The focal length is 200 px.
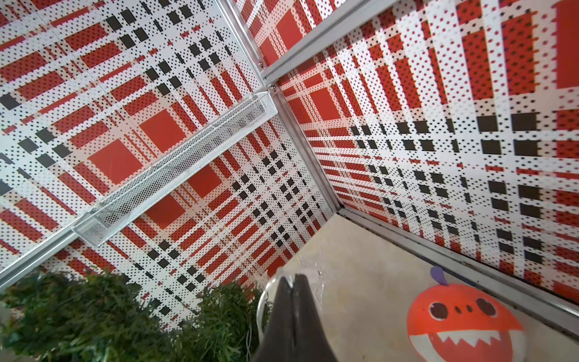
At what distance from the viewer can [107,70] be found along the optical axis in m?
0.425

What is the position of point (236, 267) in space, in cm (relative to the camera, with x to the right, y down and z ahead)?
(-16.9, 25.9, 62.8)

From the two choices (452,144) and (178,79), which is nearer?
(452,144)

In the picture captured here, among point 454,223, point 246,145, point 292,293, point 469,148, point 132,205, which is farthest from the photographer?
point 246,145

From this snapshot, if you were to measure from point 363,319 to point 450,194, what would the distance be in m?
0.279

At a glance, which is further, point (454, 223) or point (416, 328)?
point (454, 223)

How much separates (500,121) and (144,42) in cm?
64.4

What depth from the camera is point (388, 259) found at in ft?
1.549

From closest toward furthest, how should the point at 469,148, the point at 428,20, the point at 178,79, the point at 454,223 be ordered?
the point at 428,20, the point at 469,148, the point at 454,223, the point at 178,79

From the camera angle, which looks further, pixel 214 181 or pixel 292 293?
pixel 214 181

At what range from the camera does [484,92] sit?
0.760ft

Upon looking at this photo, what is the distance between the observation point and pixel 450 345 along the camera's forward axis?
0.253 m

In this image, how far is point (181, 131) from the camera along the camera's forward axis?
1.654ft

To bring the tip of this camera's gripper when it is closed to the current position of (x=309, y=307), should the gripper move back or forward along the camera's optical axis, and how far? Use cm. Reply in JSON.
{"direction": "back", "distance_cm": 2.0}

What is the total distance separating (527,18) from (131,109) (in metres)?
0.628

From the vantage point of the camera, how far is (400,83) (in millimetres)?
298

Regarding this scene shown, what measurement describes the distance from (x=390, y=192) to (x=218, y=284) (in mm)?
541

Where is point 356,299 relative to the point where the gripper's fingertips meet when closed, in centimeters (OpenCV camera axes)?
(14.1, 19.7, 34.8)

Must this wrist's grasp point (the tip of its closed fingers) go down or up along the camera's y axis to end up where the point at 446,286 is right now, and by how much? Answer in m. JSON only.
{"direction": "down", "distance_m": 0.100}

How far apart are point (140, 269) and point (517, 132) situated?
29.48 inches

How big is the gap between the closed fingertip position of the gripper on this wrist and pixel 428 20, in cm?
29.4

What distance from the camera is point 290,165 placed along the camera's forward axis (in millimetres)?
657

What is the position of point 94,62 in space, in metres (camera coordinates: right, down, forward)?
(-0.404, -0.220, 0.414)

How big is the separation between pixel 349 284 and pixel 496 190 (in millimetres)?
325

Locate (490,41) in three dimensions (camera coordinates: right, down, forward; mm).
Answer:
(198, -127, 200)

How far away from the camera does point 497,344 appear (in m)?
0.238

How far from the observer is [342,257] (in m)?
0.544
